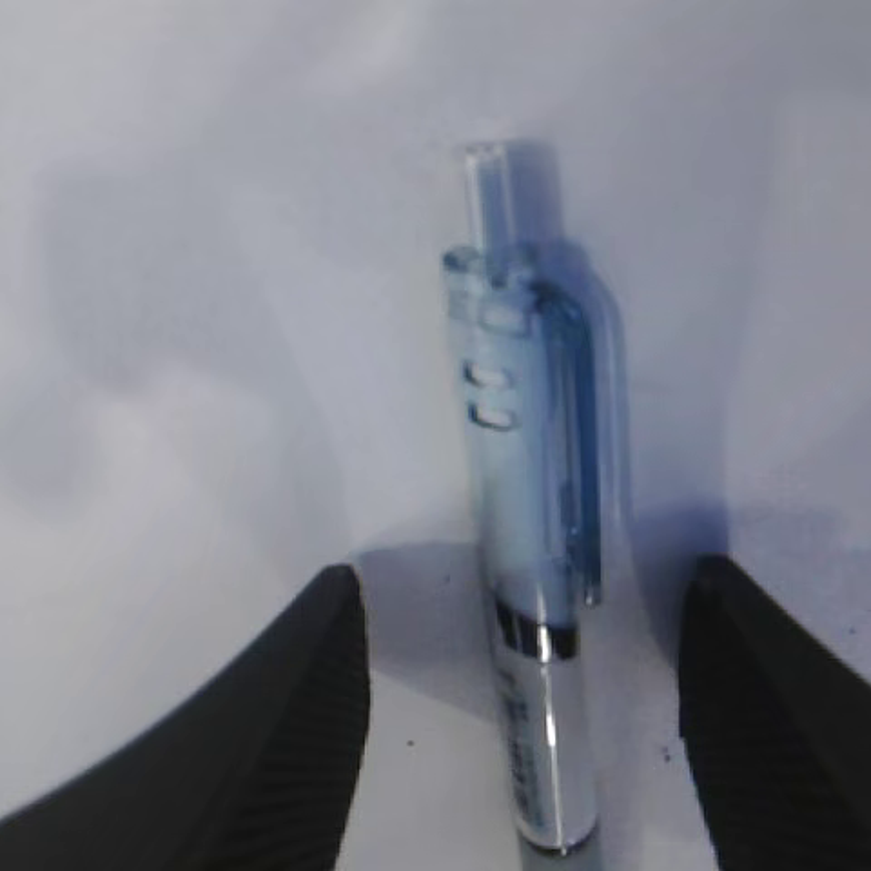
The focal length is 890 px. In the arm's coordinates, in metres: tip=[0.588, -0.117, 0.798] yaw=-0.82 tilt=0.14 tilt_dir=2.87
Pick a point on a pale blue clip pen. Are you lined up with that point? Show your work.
Pale blue clip pen: at (532, 547)
Where the gripper would land: (517, 588)
Offset right in the image ≈ 0.002 m
Offset up in the image ≈ 0.014 m
Image right, in the arm's axes = (cos(yaw), sin(yaw)) = (cos(-0.82), sin(-0.82)) = (0.682, -0.731)
Image up, in the arm's axes = (-sin(yaw), cos(yaw)) = (0.731, 0.682)
Move = offset right × image right + offset up × image up = 0.002 × (0.682, -0.731) + 0.014 × (0.731, 0.682) = (0.012, 0.008) m
New position = tip + move = (0.588, -0.117) + (0.012, 0.008) = (0.600, -0.109) m
Length of the move = √(0.012² + 0.008²) = 0.014 m
Lined up (within 0.02 m)? 0.014 < 0.02, so yes
